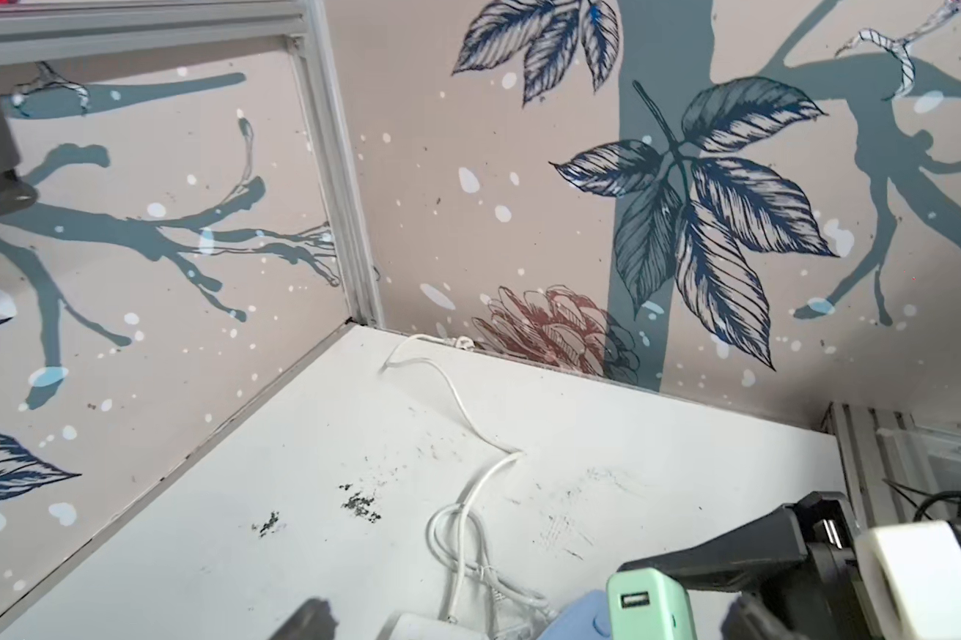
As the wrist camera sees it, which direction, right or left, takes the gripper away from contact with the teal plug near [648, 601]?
Left
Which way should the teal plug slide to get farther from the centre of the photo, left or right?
Right
